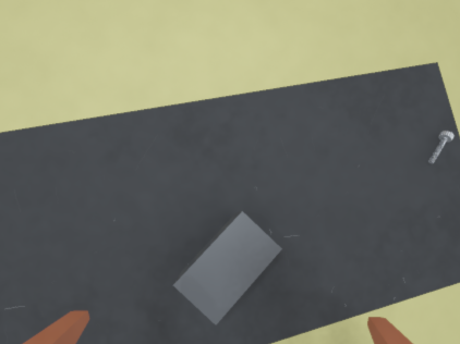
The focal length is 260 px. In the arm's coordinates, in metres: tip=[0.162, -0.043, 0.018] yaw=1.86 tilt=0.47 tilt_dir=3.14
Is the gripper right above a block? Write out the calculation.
Block: pixel (227, 267)
Going straight down, the gripper lands at: (222, 271)
Gap right in the image ≈ 0.003 m
Gap up in the image ≈ 0.003 m
Image right, in the arm's axes = (cos(yaw), sin(yaw)) = (cos(1.86), sin(1.86)) = (-0.285, 0.958)
Image up, in the arm's axes = (-sin(yaw), cos(yaw)) = (-0.958, -0.285)
Move = gap right × image right + gap up × image up = 0.003 × (-0.285, 0.958) + 0.003 × (-0.958, -0.285) = (-0.004, 0.002) m
New position = tip + move = (0.162, -0.043) + (-0.004, 0.002) = (0.158, -0.041) m
Length of the move = √((-0.004)² + 0.002²) = 0.004 m
Lined up (within 0.02 m)? 0.004 < 0.02, so yes
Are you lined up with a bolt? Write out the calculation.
Bolt: pixel (444, 139)
Going straight down, the gripper lands at: (222, 271)
Gap right in the image ≈ 0.221 m
Gap up in the image ≈ 0.119 m
Image right, in the arm's axes = (cos(yaw), sin(yaw)) = (cos(1.86), sin(1.86)) = (-0.285, 0.958)
Image up, in the arm's axes = (-sin(yaw), cos(yaw)) = (-0.958, -0.285)
Move = gap right × image right + gap up × image up = 0.221 × (-0.285, 0.958) + 0.119 × (-0.958, -0.285) = (-0.177, 0.178) m
New position = tip + move = (0.162, -0.043) + (-0.177, 0.178) = (-0.015, 0.135) m
Length of the move = √((-0.177)² + 0.178²) = 0.251 m
Lined up (within 0.02 m)? 0.251 ≥ 0.02, so no
